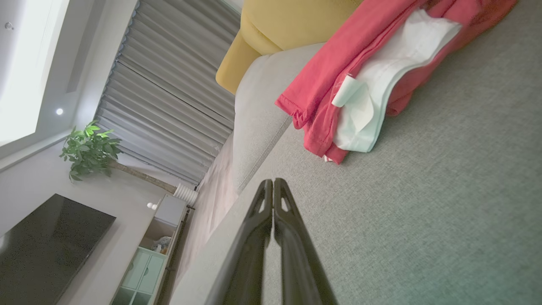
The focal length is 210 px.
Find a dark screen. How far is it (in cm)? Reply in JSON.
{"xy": [46, 242], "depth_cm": 189.6}
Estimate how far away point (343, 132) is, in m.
0.196
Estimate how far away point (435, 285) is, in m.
0.110
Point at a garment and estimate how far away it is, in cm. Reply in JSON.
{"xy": [338, 93], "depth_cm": 17.8}
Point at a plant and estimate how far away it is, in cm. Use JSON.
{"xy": [86, 148], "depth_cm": 268.4}
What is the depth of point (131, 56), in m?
3.065
